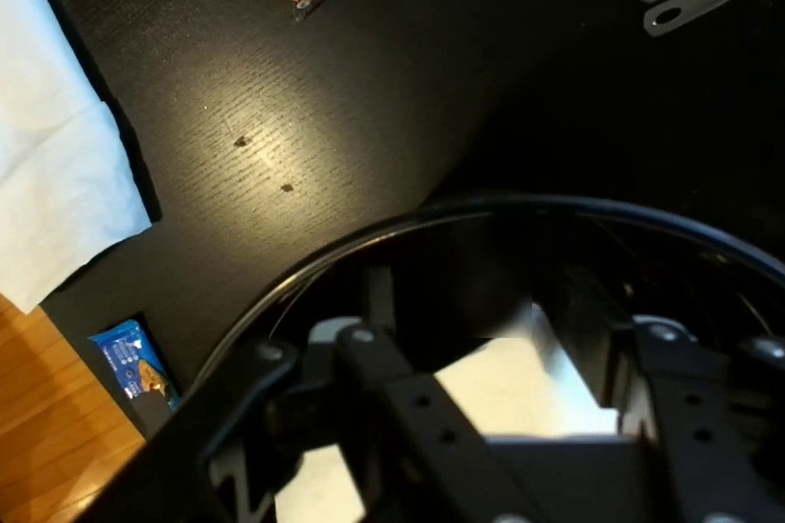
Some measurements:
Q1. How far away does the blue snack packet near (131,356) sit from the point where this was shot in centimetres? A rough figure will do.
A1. 53 cm

